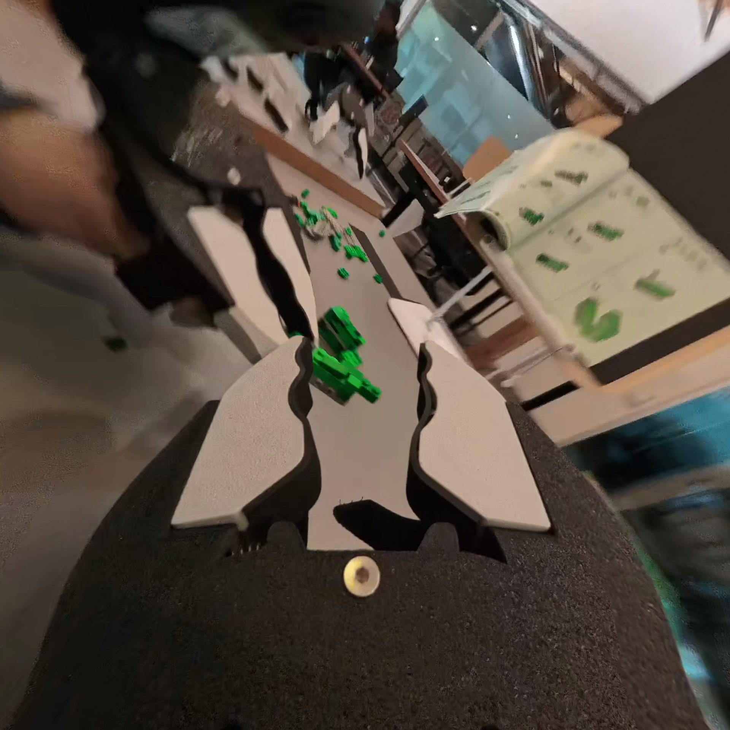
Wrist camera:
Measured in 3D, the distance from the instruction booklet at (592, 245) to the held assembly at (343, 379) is 421 millimeters.
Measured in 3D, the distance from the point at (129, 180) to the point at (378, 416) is 260 millimeters.
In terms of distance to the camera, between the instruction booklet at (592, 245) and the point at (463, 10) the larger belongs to the point at (463, 10).
